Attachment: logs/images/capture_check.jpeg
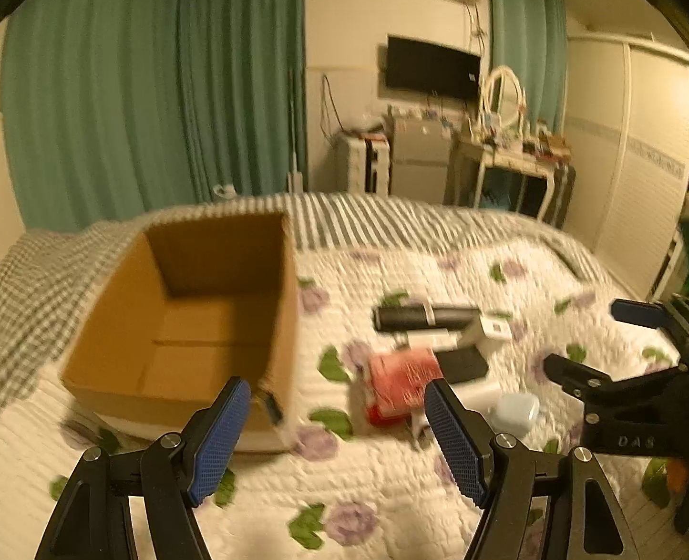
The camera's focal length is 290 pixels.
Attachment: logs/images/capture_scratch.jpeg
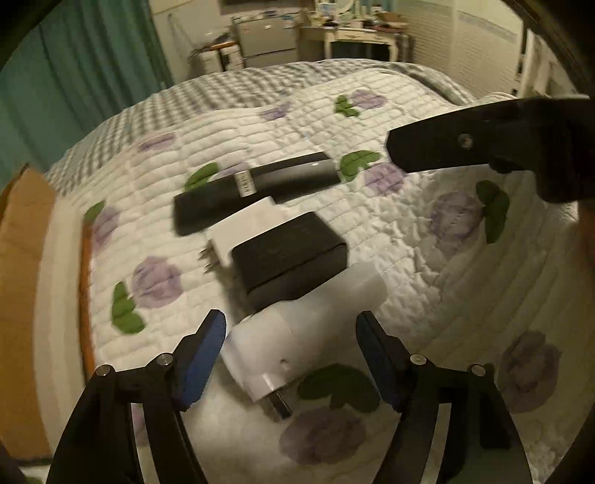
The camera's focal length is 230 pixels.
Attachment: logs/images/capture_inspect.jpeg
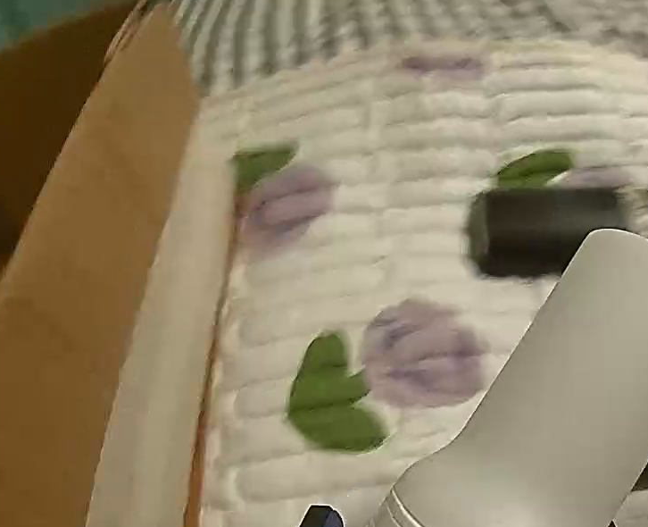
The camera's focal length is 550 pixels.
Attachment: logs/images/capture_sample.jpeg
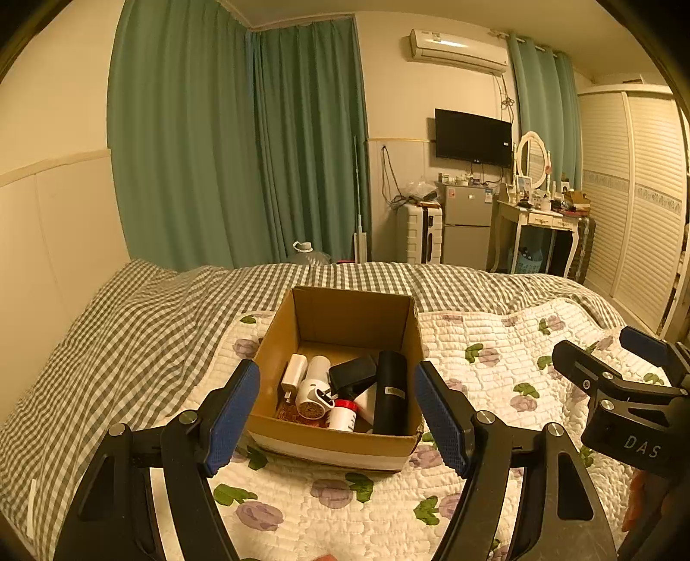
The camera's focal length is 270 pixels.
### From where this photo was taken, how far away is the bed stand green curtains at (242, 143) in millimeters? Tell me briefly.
Estimated at 1675mm.

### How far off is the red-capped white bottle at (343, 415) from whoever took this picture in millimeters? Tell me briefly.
296mm.

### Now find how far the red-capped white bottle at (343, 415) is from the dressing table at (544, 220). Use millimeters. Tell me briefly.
About 2173mm.

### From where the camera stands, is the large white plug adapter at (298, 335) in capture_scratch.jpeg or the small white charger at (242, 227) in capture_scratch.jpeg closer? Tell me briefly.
The large white plug adapter is nearer.

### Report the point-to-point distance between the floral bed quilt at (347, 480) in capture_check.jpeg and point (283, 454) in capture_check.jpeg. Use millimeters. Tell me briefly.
I get 60mm.

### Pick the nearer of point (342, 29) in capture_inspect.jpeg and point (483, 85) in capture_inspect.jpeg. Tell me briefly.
point (483, 85) in capture_inspect.jpeg

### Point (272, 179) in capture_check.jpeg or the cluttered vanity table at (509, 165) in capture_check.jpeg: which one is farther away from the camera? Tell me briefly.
Point (272, 179) in capture_check.jpeg, by depth.

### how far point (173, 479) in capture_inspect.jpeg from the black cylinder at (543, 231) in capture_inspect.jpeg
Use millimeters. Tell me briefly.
Close to 161mm.

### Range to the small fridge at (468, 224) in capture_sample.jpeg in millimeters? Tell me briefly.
Roughly 1755mm.

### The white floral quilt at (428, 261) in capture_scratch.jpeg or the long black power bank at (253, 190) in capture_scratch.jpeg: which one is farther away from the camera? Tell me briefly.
The long black power bank sits farther back.

